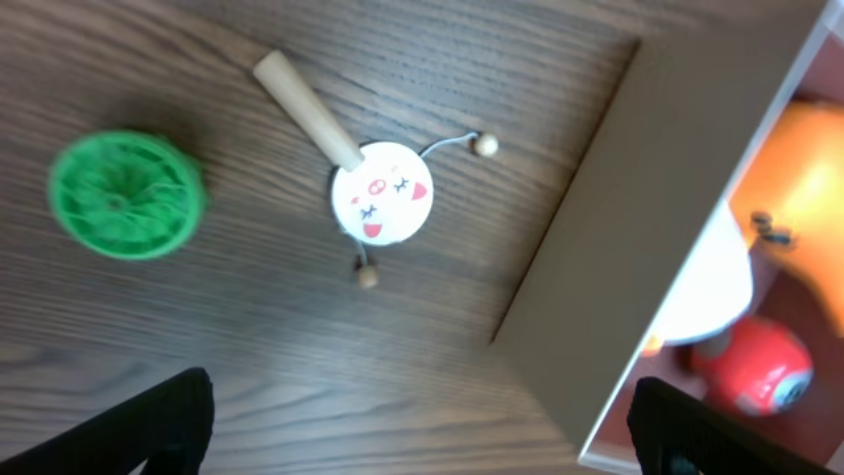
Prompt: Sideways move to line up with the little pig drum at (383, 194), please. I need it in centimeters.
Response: Left: 1.9 cm.

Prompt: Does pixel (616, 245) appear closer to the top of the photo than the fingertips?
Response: Yes.

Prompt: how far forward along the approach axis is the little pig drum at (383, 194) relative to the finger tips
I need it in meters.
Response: 0.122 m.

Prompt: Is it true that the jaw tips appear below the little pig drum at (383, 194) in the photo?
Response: Yes.

